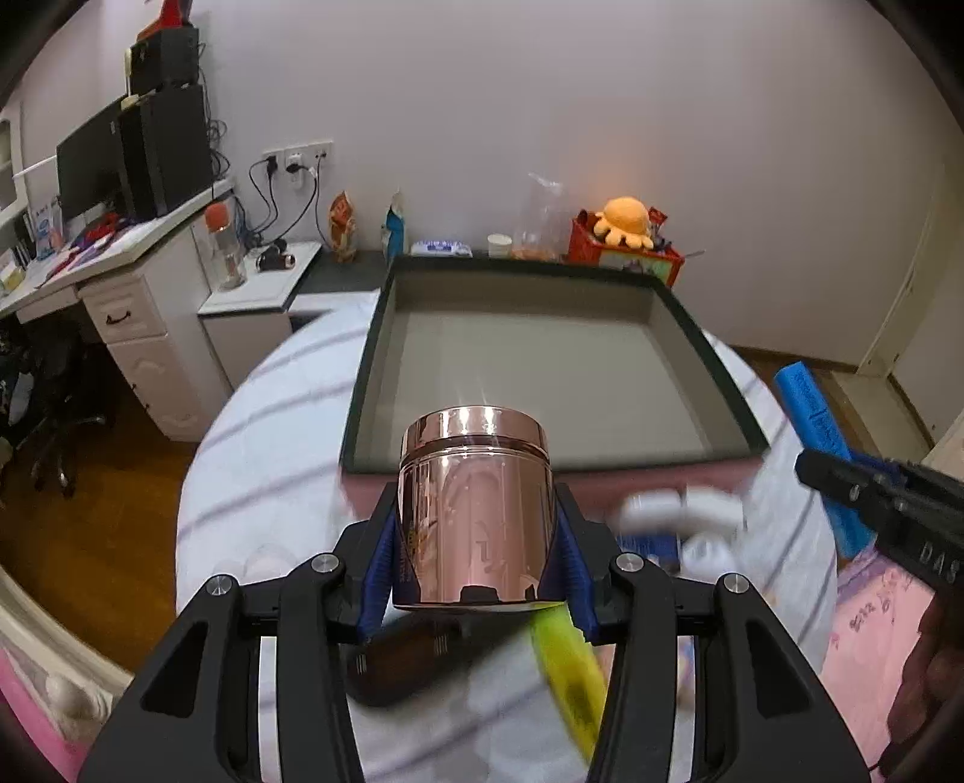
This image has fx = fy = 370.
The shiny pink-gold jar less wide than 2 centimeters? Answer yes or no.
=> no
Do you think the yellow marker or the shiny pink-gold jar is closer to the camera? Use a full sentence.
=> Between the yellow marker and the shiny pink-gold jar, the lens is nearest to the shiny pink-gold jar.
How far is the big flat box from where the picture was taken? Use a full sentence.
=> Relative to the camera, the big flat box sits at a depth of 24.1 centimeters.
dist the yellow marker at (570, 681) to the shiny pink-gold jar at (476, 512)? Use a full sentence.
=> Going straight from the yellow marker to the shiny pink-gold jar covers 13.7 centimeters.
